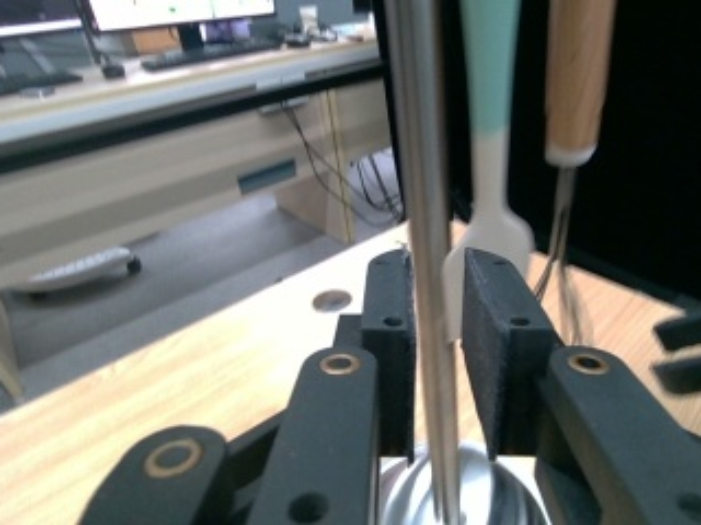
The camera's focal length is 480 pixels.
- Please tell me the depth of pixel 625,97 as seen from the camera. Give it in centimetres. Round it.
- about 107 cm
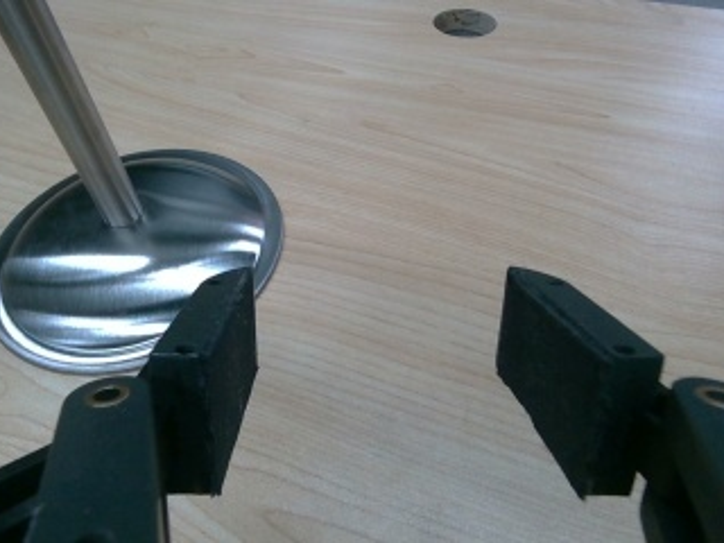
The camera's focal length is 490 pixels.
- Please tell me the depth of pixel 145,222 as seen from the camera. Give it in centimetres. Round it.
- about 24 cm
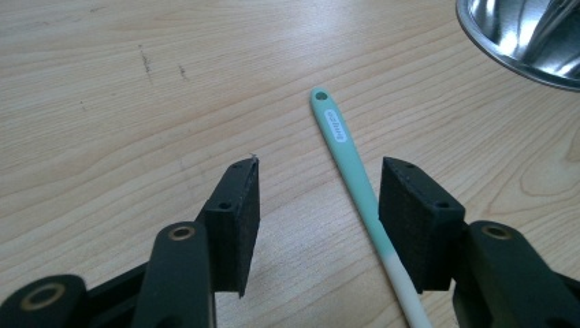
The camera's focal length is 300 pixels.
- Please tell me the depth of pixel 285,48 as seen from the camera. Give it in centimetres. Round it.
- about 22 cm
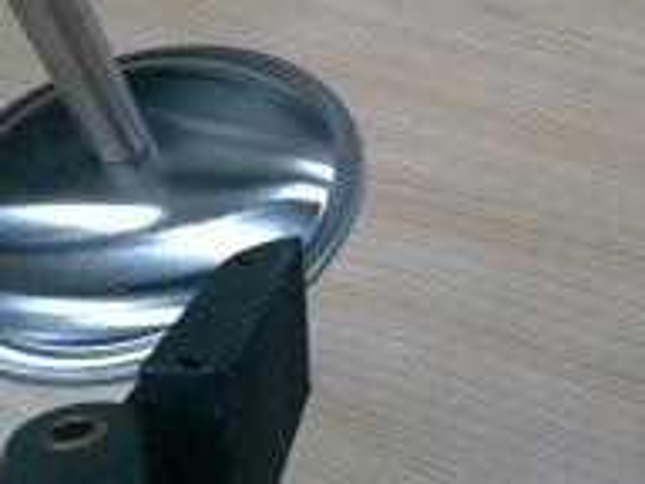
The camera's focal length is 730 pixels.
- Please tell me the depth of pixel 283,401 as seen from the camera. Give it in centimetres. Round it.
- about 9 cm
